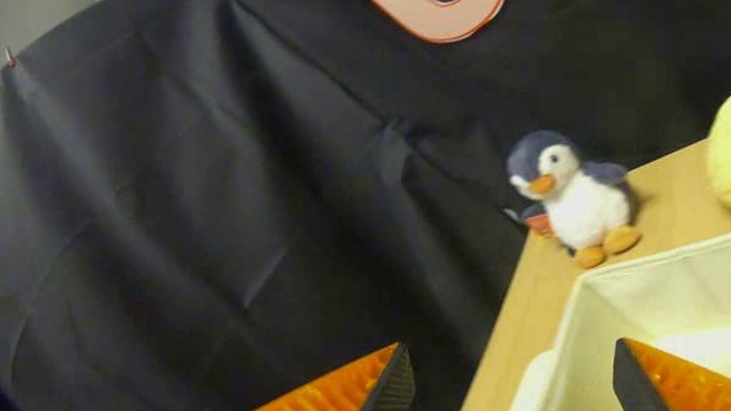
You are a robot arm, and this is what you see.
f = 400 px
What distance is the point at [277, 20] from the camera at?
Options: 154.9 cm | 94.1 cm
94.1 cm
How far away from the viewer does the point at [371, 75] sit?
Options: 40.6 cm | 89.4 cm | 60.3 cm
89.4 cm
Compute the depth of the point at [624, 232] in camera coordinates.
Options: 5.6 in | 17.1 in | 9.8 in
17.1 in
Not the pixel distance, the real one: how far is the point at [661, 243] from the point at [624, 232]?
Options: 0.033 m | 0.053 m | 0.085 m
0.053 m
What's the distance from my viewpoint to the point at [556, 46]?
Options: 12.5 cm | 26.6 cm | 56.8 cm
56.8 cm
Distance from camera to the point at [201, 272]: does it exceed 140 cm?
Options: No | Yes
No
